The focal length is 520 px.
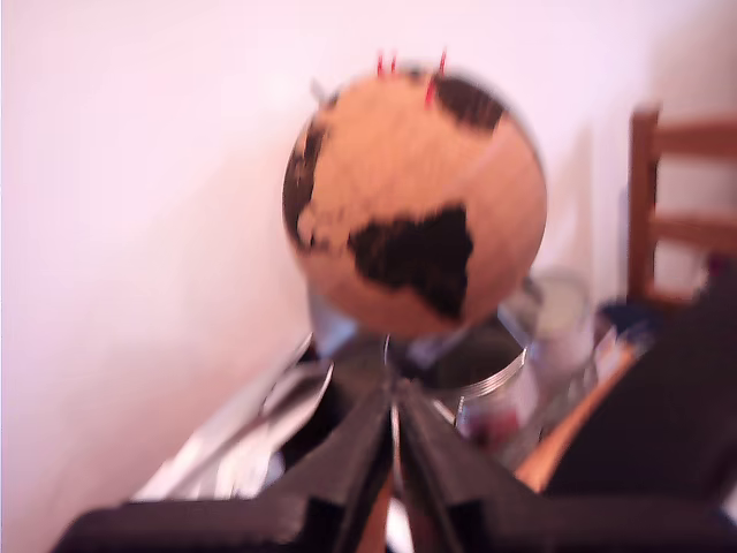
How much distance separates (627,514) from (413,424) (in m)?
0.054

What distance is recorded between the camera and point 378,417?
0.108 m

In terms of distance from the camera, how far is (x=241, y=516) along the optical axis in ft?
0.184

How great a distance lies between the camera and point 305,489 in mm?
82

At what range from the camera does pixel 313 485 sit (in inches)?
3.25

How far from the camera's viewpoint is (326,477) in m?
0.085

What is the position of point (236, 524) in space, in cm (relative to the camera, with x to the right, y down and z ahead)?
(-1.4, 2.6, 5.5)

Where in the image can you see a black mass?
(668, 416)

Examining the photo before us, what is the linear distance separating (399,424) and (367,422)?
0.034 feet

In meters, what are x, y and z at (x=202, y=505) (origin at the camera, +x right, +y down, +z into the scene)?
(-0.019, 0.026, 0.058)

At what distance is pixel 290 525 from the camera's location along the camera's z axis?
0.054 m

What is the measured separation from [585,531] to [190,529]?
1.59 inches

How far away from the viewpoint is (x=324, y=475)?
8.6 centimetres

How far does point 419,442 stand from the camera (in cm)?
9.7

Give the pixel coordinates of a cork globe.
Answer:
[415, 202]
